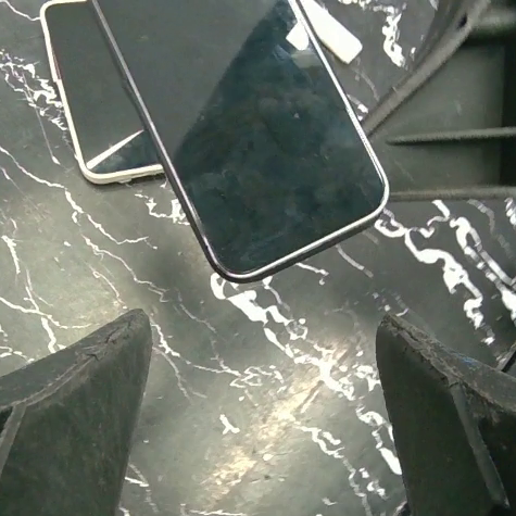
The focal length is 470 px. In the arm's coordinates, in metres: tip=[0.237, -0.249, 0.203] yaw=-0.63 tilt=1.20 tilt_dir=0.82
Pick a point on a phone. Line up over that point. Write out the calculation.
Phone: pixel (276, 176)
Going straight down, the gripper lands at: (187, 370)
Error right in the image ≈ 0.007 m
Error up in the image ≈ 0.055 m
Image right, in the arm's axes = (cos(yaw), sin(yaw)) = (cos(-0.63), sin(-0.63)) = (0.808, -0.589)
Image up, in the arm's axes = (-sin(yaw), cos(yaw)) = (0.589, 0.808)
Move = error right × image right + error up × image up = 0.007 × (0.808, -0.589) + 0.055 × (0.589, 0.808) = (0.038, 0.040) m
Target = tip + move = (0.237, -0.249) + (0.038, 0.040) = (0.275, -0.209) m
Length of the move = √(0.038² + 0.040²) = 0.055 m
Lined up before the move (within 0.02 m)? 0.055 ≥ 0.02, so no
